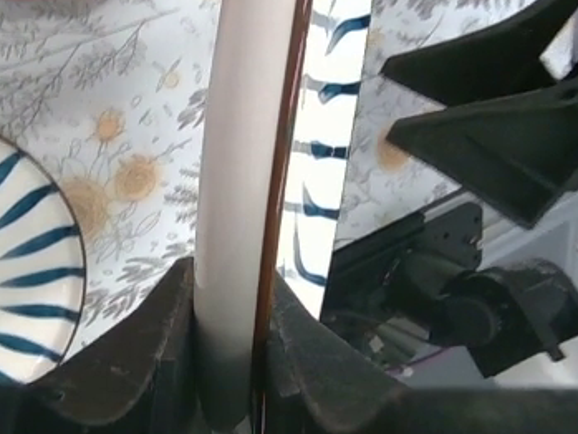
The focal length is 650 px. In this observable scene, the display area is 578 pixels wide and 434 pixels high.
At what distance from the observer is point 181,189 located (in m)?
0.415

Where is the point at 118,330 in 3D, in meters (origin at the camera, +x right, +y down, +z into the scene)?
(-0.026, 0.018, 0.099)

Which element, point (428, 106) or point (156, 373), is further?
point (428, 106)

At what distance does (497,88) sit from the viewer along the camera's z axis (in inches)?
15.52

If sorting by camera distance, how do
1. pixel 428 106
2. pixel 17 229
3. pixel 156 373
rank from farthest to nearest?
pixel 428 106
pixel 17 229
pixel 156 373

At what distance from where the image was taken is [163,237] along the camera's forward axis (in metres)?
0.417

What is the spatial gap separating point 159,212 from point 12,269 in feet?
0.321

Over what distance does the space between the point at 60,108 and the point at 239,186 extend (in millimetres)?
288

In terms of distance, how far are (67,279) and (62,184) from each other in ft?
0.182

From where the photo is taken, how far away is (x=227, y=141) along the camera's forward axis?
3.63 inches

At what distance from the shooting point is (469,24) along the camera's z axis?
53.0 cm

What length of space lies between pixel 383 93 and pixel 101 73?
0.736ft

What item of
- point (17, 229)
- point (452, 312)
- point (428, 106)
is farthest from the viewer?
point (428, 106)

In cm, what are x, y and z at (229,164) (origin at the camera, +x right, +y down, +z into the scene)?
(-0.9, -0.8, 9.3)

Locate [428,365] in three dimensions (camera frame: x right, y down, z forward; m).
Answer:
(0.133, 0.142, 0.644)

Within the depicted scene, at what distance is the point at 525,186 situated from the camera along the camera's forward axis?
31.8cm

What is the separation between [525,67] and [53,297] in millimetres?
306

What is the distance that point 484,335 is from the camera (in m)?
0.460

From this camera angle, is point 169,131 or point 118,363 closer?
point 118,363

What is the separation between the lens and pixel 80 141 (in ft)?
1.189

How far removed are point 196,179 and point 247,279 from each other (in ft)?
1.066

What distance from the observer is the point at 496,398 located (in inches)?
1.38

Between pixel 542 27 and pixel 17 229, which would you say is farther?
pixel 542 27
